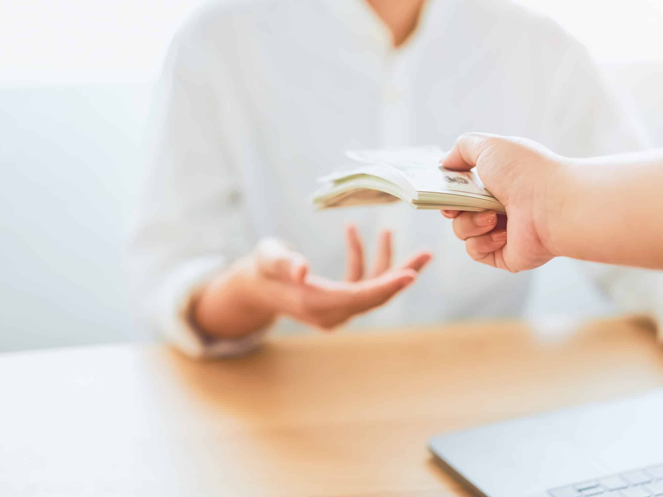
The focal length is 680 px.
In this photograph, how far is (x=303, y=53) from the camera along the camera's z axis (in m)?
1.02

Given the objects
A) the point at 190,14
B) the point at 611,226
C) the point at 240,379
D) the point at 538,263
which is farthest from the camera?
the point at 190,14

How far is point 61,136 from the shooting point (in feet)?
4.22

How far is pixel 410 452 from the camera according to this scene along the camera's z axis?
60 centimetres

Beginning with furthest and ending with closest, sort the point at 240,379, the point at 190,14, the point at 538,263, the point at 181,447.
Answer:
the point at 190,14 > the point at 240,379 > the point at 181,447 > the point at 538,263

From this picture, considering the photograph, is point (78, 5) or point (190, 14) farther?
point (78, 5)

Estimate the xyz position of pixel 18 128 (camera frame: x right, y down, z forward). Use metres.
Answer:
(-0.58, -0.22, 1.26)

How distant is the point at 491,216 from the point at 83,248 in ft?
3.46

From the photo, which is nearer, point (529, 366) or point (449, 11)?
point (529, 366)

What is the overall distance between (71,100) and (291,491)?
0.98 m

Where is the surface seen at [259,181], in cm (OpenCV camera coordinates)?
(-11, -10, 106)

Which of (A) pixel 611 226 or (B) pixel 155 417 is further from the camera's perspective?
(B) pixel 155 417

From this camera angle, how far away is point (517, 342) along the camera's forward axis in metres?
0.84

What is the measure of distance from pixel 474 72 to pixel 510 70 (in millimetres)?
52

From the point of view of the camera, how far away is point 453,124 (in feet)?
3.37

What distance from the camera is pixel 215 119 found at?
3.29 ft

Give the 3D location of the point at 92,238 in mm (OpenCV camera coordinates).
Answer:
(-472, -19, 1351)

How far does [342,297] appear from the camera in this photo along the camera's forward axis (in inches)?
26.2

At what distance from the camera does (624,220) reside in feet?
1.29

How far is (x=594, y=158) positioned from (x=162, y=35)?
101 cm

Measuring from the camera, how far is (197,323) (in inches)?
32.7

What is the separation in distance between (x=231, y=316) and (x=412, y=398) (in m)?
0.24

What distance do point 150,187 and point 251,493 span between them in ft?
1.75
